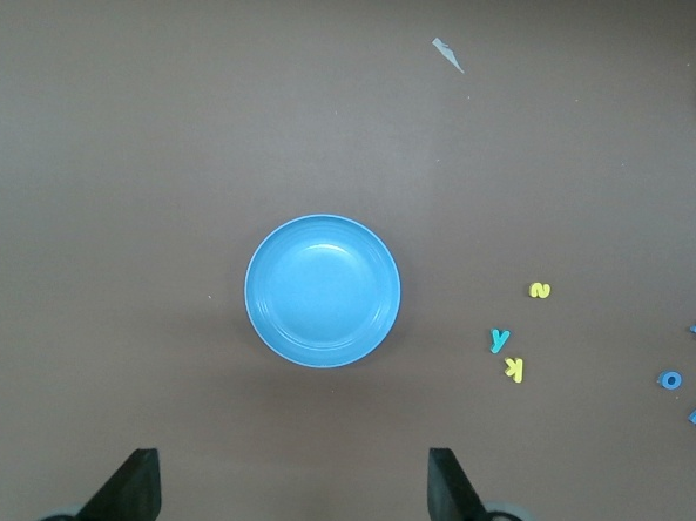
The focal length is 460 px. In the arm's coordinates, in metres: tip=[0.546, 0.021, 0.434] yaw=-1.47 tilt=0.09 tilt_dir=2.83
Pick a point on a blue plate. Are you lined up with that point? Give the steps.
Blue plate: pixel (322, 281)
Spot straight below the gripper: (327, 278)
Gap right in the picture ~ -0.007 m
Gap up in the picture ~ -0.002 m
Picture right, in the arm's axes = (cos(yaw), sin(yaw)) = (cos(-1.47), sin(-1.47)) = (0.101, -0.995)
Picture up, in the arm's axes = (-sin(yaw), cos(yaw)) = (0.995, 0.101)
Move = gap right * picture right + gap up * picture up = -0.007 * (0.101, -0.995) + (-0.002) * (0.995, 0.101) = (-0.003, 0.007) m
New position = tip + move = (0.546, 0.021) + (-0.003, 0.007) = (0.543, 0.028) m
Distance to move = sqrt((-0.003)**2 + 0.007**2) = 0.008 m
Lined up (within 0.02 m)? 0.008 < 0.02, so yes
